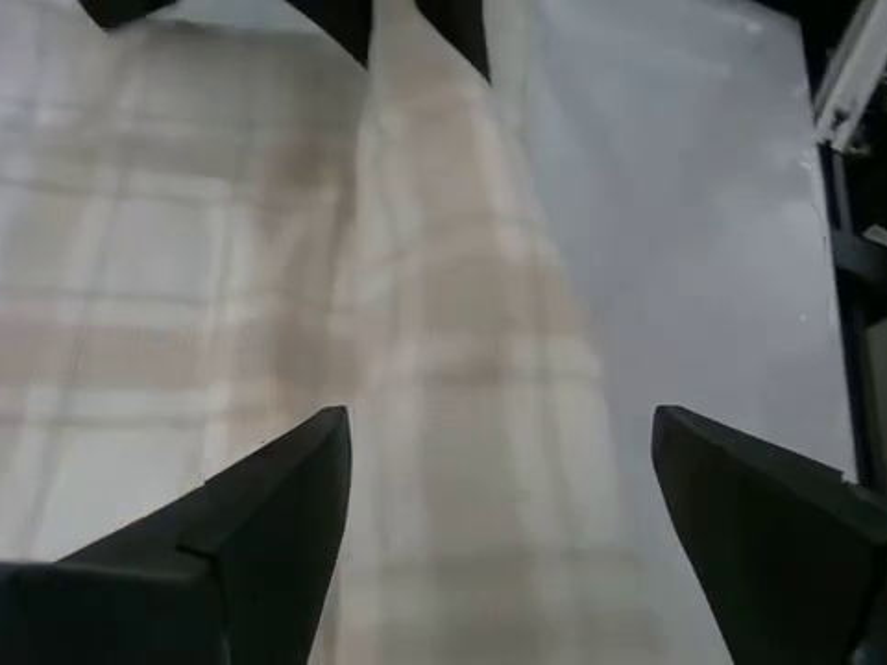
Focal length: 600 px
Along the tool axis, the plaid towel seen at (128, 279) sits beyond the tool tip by 8.3 cm.
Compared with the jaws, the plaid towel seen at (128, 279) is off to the left.
